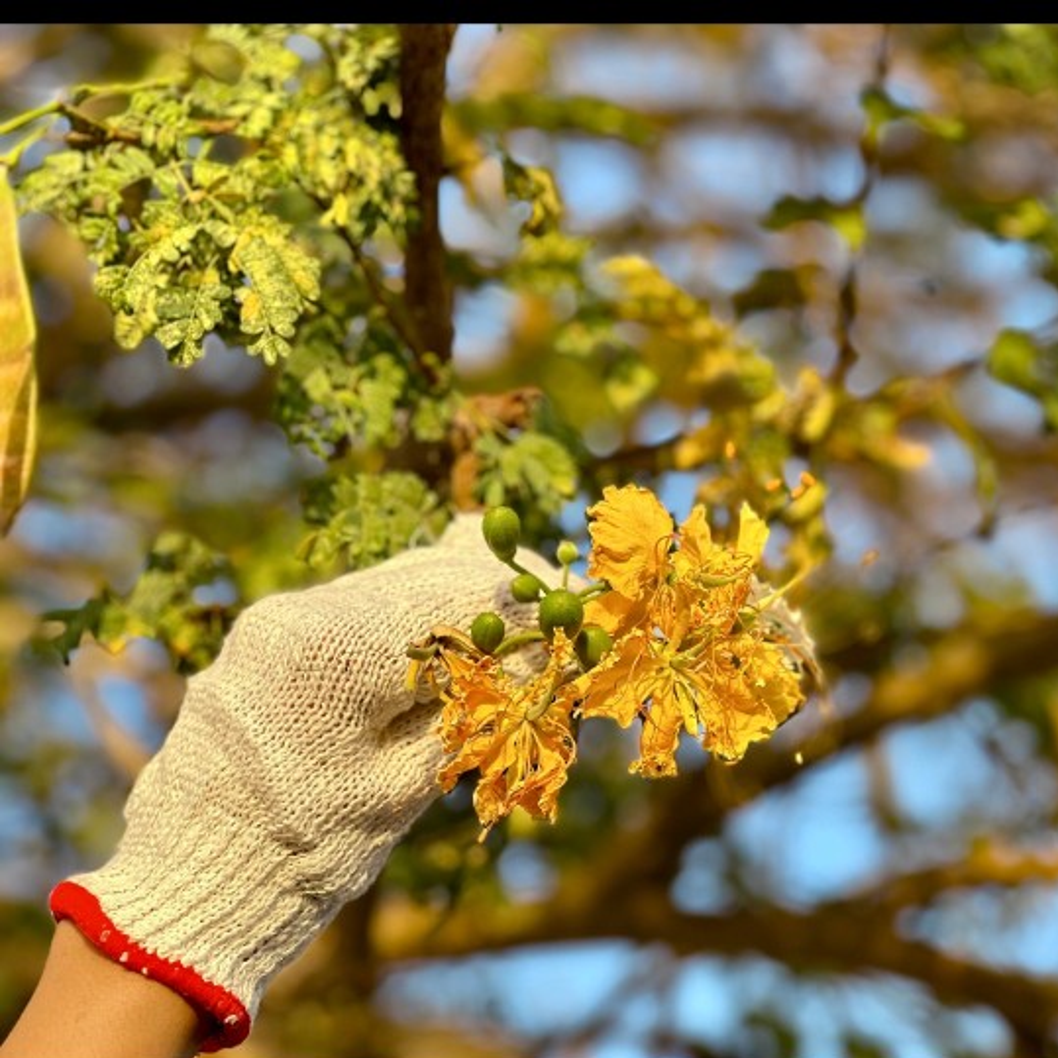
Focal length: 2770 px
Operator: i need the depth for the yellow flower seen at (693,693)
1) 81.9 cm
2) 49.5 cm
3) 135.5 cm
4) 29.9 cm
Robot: 1
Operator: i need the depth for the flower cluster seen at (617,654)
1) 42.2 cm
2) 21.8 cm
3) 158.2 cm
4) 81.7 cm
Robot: 4
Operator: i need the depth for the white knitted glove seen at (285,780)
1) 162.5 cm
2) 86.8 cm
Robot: 2
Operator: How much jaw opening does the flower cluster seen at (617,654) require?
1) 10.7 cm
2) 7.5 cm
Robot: 1
